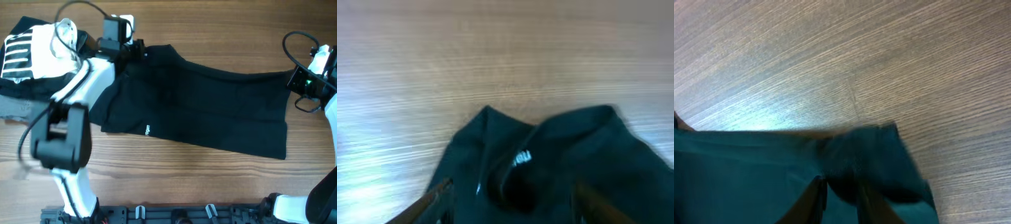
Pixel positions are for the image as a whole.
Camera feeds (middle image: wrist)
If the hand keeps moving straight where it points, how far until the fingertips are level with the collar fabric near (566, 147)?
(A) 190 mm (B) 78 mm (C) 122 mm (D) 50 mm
(B) 78 mm
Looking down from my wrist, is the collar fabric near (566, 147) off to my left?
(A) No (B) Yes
(A) No
